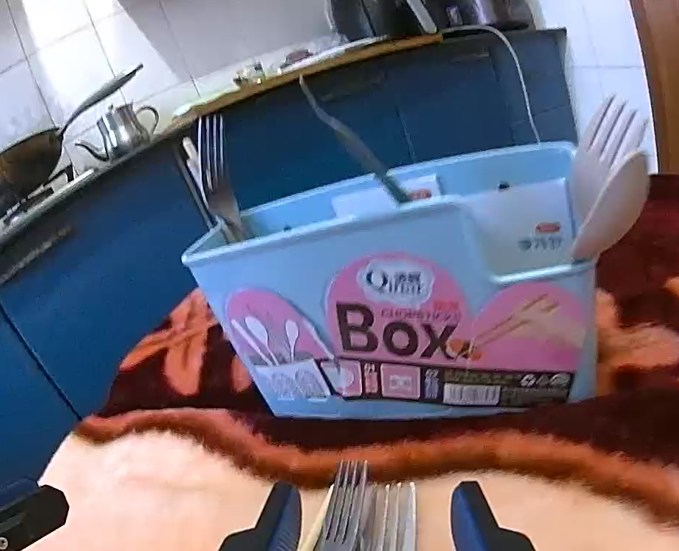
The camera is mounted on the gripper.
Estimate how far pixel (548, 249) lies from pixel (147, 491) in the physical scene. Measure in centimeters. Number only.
26.2

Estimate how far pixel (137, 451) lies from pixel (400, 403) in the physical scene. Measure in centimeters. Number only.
18.4

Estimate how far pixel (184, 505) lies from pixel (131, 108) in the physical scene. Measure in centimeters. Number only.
108.7

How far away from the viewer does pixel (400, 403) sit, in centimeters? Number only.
21.0

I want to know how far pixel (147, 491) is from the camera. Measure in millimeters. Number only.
228

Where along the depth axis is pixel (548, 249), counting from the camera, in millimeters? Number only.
210

